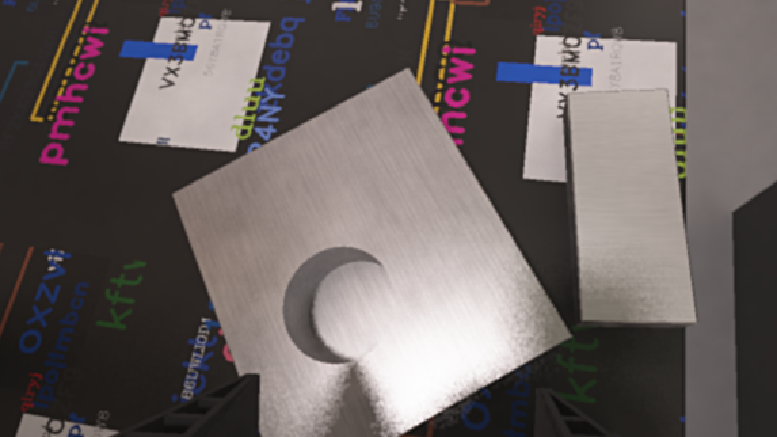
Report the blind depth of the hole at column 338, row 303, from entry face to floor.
0.03 m
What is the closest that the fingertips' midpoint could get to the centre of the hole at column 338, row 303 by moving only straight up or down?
0.05 m
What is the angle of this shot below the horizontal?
70°
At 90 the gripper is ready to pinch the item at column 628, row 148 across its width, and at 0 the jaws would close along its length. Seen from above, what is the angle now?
89°
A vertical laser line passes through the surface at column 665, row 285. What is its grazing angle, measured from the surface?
90°
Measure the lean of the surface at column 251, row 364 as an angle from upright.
90°
